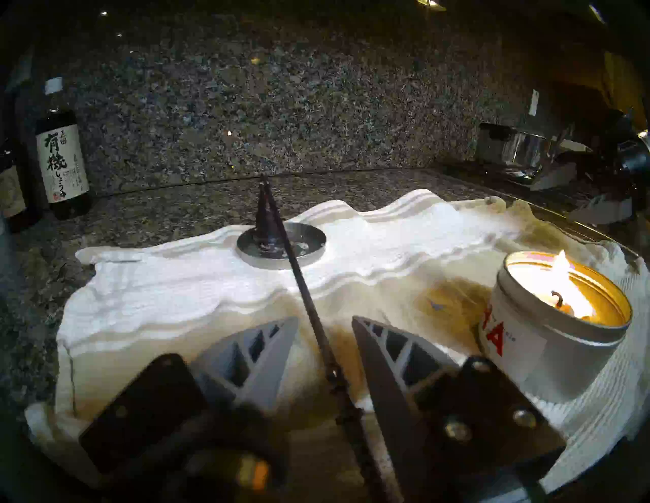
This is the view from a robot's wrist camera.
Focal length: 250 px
est. distance the flat dish located at (308, 245) to the surface at (230, 265) ... 7.2cm.
range delta the flat dish located at (308, 245) minus the candle located at (548, 336) ... 13.7cm.
depth at the surface at (288, 331) ... 10.5cm.
depth of the surface at (560, 338) ... 8.9cm.
3D distance between the surface at (539, 183) and the candle located at (548, 336) ... 30.0cm.
the surface at (560, 338) ↔ the surface at (288, 331) distance ... 12.0cm.
the surface at (249, 194) depth beyond the surface at (230, 265) ... 19.0cm.
point-to-point distance the surface at (249, 194)–the surface at (390, 57) ... 45.7cm.
